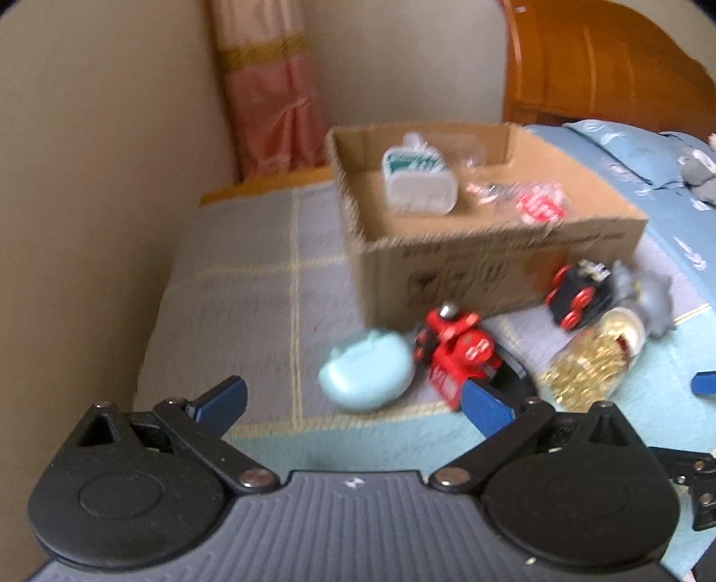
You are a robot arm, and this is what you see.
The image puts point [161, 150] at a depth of 39 centimeters.
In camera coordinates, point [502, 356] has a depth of 17 centimeters.
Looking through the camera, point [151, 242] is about 36 centimeters away.
